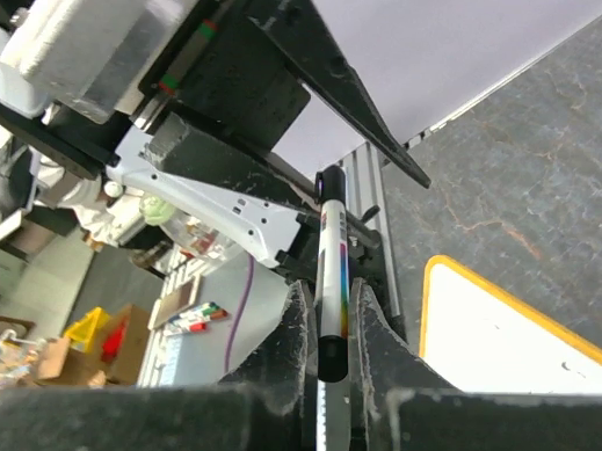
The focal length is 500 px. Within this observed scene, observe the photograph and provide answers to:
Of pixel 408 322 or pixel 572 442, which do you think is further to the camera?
pixel 408 322

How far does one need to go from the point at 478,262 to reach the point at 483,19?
36.7 centimetres

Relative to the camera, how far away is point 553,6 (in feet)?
2.18

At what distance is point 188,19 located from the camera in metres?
0.18

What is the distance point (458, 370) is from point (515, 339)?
2.80 inches

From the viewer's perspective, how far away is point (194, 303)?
0.97m

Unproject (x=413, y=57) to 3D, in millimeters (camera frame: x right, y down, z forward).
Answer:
(167, -248, 733)

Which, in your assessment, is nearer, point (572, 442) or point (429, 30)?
point (572, 442)

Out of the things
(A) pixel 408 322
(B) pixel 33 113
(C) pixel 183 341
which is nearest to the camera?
(B) pixel 33 113

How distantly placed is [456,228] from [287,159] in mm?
375

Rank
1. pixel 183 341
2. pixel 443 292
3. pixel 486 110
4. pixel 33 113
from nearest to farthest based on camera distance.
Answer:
pixel 443 292 < pixel 33 113 < pixel 486 110 < pixel 183 341

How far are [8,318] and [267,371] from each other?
17.443 ft

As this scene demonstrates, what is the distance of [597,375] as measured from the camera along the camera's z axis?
0.24 meters

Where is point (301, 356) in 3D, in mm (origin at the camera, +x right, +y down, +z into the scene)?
(0, 23, 90)

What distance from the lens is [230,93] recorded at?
0.21m

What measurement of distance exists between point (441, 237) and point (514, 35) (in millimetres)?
332

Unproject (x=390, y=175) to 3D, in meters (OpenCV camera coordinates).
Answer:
(0.135, -0.074, 0.744)

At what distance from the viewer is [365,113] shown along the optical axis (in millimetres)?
219

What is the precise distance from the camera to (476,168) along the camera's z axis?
2.026 feet

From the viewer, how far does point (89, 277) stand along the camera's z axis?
473.6 centimetres

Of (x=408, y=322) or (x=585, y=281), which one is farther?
(x=408, y=322)

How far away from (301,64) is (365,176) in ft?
1.96

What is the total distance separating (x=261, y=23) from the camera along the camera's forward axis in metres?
0.18
